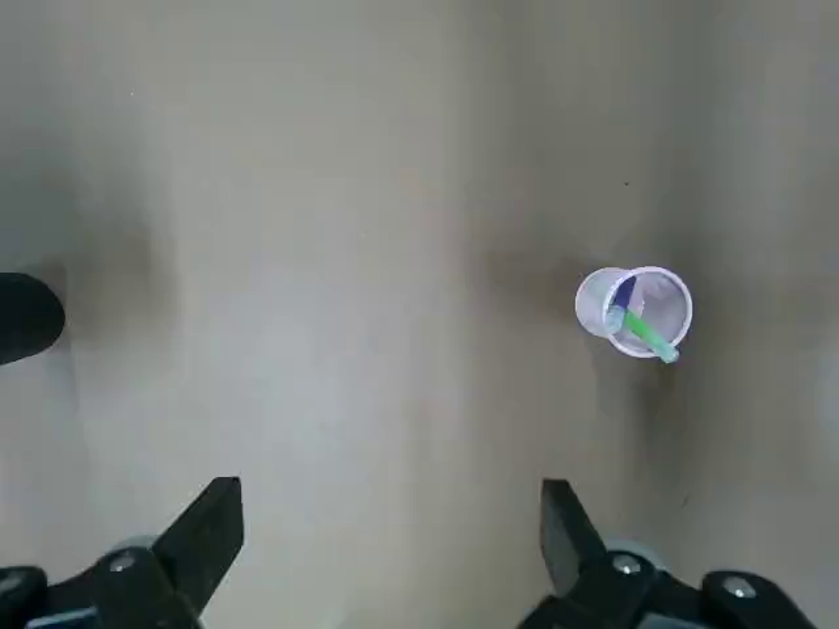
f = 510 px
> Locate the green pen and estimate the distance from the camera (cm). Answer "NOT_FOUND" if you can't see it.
(x=648, y=336), 49 centimeters
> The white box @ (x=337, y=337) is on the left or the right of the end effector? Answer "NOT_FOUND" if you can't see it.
NOT_FOUND
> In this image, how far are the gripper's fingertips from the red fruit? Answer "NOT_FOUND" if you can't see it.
NOT_FOUND
